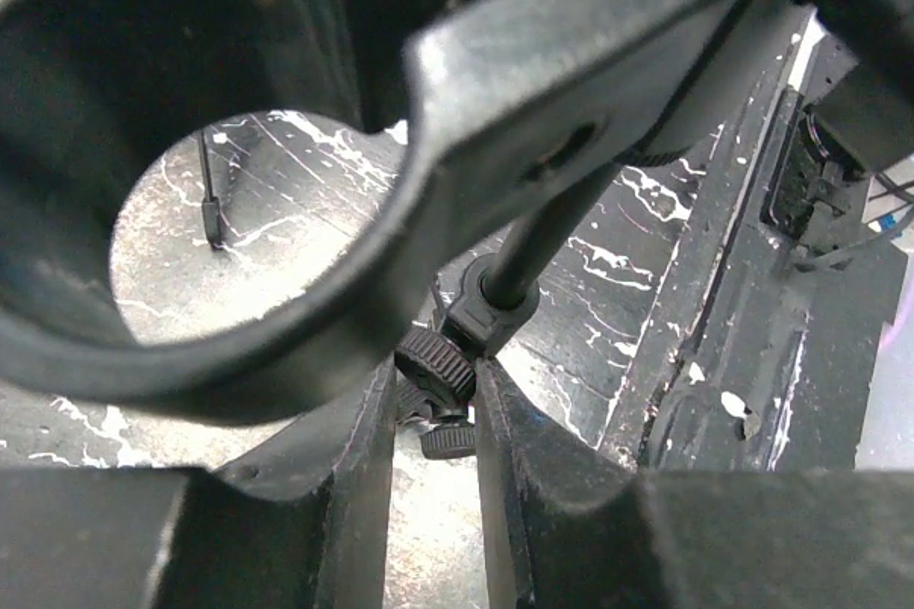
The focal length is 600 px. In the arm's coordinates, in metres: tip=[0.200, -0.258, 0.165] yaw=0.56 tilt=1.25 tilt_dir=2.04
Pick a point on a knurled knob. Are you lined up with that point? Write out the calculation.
Knurled knob: pixel (435, 365)
Where the gripper would land, going straight down: (429, 372)
Error right in the image ≈ 0.001 m
Error up in the image ≈ 0.002 m
Image right, in the arm's axes = (cos(yaw), sin(yaw)) = (cos(0.56), sin(0.56)) = (0.847, 0.531)
Image up, in the arm's axes = (-sin(yaw), cos(yaw)) = (-0.531, 0.847)
Move = error right · image right + error up · image up = 0.001 · (0.847, 0.531) + 0.002 · (-0.531, 0.847) = (0.000, 0.002) m
New position = tip + move = (0.200, -0.258) + (0.000, 0.002) = (0.200, -0.256) m
Length of the move = √(0.000² + 0.002²) = 0.002 m
Lined up (within 0.02 m)? 0.002 < 0.02, so yes
